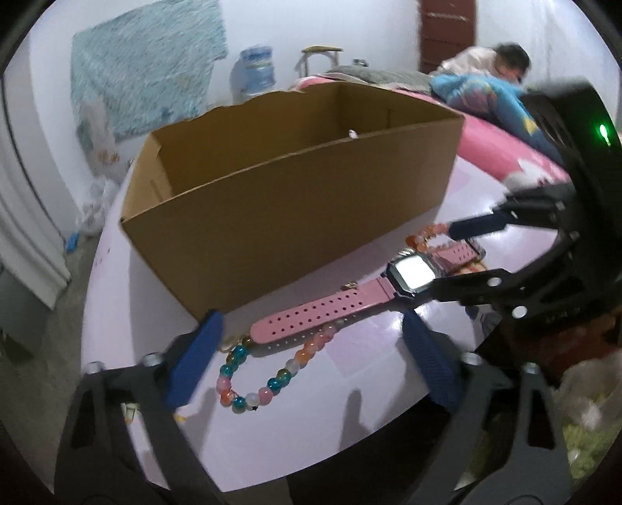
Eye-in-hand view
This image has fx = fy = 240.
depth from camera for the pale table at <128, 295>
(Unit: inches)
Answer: The distance between the lens and the pale table at <128, 295> is 7.5 in.
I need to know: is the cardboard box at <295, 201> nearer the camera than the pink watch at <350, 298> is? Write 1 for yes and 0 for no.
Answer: 1
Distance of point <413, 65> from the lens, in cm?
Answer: In camera coordinates, point <413, 65> has a depth of 215.6 cm.
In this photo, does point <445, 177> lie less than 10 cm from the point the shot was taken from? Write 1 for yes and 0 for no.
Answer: 0
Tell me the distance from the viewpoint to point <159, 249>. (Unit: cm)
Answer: From where the picture was taken, point <159, 249> is about 11.4 cm away.
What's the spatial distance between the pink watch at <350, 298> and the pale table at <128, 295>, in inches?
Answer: The distance from the pink watch at <350, 298> to the pale table at <128, 295> is 8.8 in.
